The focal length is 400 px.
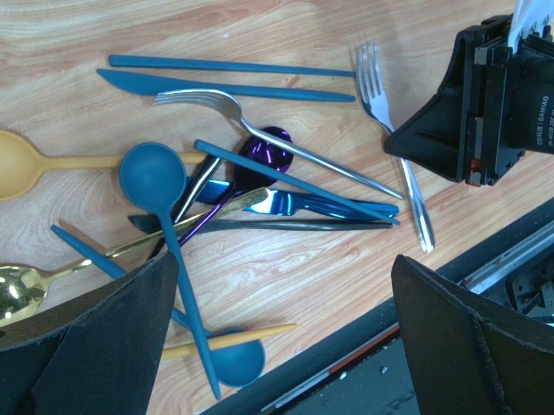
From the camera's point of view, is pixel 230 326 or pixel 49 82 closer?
pixel 49 82

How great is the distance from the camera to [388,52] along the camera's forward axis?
0.339 meters

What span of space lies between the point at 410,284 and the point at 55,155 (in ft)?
0.749

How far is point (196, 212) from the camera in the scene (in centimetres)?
28.5

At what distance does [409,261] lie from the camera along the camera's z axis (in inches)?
5.19

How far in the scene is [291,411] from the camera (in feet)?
1.066

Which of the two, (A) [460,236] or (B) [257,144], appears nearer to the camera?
(B) [257,144]

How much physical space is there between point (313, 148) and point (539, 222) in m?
0.311

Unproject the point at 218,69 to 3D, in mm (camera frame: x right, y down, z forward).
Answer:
(-41, -98, 285)

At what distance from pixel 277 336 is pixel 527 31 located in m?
0.268

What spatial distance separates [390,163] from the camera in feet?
1.140

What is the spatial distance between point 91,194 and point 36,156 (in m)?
0.038

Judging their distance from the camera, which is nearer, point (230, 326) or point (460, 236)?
point (230, 326)

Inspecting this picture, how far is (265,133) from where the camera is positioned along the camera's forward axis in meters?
0.286

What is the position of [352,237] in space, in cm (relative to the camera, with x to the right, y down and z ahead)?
(6.5, 2.6, 33.7)

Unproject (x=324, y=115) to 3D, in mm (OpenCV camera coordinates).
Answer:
(39, -74, 320)

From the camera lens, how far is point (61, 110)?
0.251 m

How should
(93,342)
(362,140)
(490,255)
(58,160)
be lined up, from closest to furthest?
1. (93,342)
2. (58,160)
3. (362,140)
4. (490,255)

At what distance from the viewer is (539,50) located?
9.01 inches

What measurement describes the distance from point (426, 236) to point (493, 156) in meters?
0.134

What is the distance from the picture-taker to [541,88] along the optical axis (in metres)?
0.221

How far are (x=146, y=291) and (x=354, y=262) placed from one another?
9.75 inches

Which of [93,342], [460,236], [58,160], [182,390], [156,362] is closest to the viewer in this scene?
[93,342]
